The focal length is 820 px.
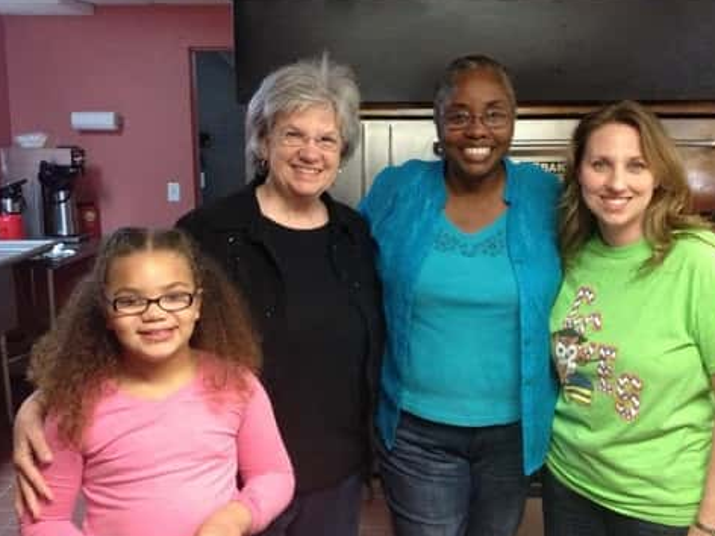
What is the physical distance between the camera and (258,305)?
1.32m

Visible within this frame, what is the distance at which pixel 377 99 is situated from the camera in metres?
1.88

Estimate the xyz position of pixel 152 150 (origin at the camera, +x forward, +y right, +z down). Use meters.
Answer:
(5.28, -1.32, -0.76)

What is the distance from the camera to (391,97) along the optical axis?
1.88 metres

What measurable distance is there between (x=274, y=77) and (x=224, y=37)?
4.08 meters

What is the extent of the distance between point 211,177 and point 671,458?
5406 mm

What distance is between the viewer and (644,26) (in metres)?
1.85

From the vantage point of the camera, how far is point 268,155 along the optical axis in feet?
4.55

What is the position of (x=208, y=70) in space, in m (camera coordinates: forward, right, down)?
(6.45, -1.17, -1.55)

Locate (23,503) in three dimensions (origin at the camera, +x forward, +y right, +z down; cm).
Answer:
(112, -46, 32)

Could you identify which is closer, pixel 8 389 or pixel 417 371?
pixel 417 371

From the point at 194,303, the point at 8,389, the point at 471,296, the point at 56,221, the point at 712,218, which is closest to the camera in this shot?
the point at 194,303

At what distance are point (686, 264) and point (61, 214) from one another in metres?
4.31

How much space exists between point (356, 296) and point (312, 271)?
3.6 inches

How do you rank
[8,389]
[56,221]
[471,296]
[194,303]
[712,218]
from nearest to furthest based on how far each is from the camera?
1. [194,303]
2. [471,296]
3. [712,218]
4. [8,389]
5. [56,221]

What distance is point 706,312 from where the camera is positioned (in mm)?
1249

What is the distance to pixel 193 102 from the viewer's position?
5.27 m

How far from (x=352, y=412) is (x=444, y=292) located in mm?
260

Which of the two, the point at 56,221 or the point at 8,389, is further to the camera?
the point at 56,221

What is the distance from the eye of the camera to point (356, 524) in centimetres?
146

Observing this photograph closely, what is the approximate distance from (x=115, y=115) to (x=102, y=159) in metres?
0.31

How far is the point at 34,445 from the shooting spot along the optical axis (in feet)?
3.65
